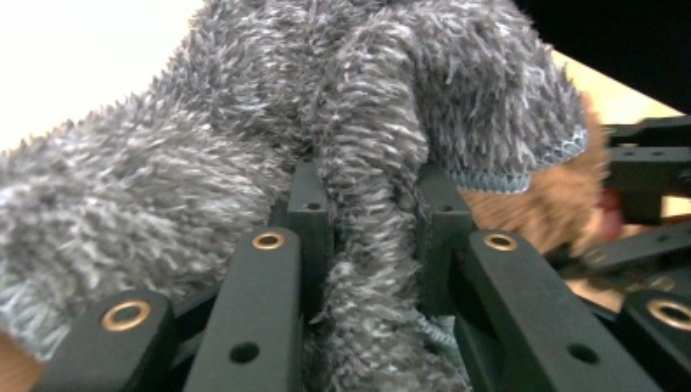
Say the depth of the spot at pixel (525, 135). About 3.9 inches
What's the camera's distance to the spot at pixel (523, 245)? About 2.9 inches
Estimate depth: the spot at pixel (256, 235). About 3.1 inches
